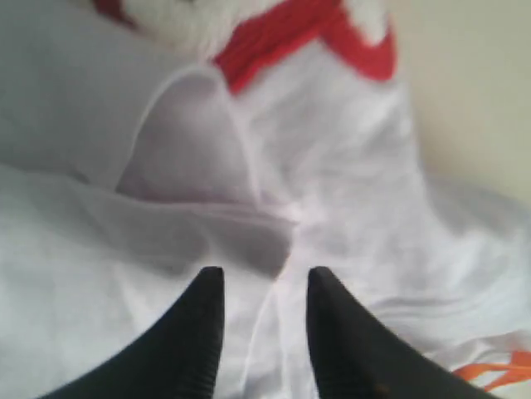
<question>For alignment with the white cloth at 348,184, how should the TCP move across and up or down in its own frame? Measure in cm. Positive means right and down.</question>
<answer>2.4, -3.1</answer>
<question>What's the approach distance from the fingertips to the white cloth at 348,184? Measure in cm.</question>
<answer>1.4</answer>
